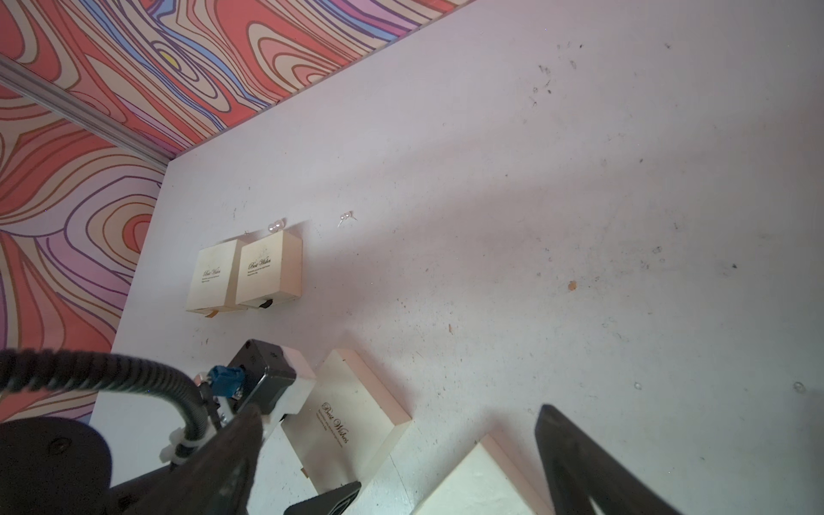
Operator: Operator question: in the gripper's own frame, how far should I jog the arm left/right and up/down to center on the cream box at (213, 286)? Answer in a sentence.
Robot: The gripper should go 266 mm to the left and 130 mm down.
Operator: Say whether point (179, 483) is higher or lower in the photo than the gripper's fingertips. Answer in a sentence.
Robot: In the photo, point (179, 483) appears lower than the gripper's fingertips.
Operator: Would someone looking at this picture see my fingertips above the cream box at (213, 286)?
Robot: No.
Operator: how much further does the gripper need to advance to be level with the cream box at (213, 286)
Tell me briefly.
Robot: 283 mm forward.
